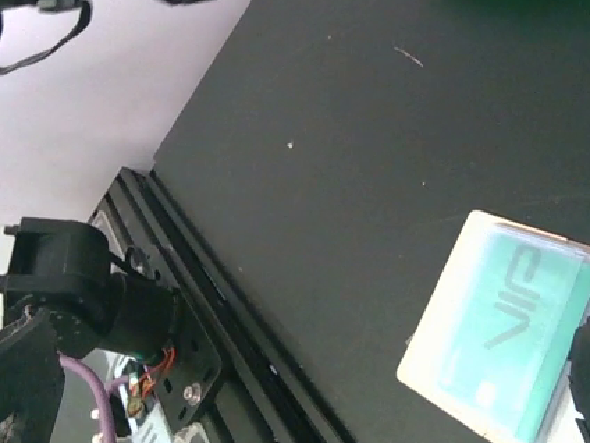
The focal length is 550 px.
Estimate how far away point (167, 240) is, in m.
0.549
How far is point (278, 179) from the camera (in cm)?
47.5
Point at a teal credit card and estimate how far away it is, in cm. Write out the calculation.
Location: (530, 293)
Opposite edges: (481, 411), (553, 240)
Size in the image = √((553 − 481)² + (411 − 240)²) = 186 px
True size ≈ 9.0 cm
Depth = focal length × true size / size in the image = 550 × 9.0 / 186 = 26.6 cm
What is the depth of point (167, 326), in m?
0.453
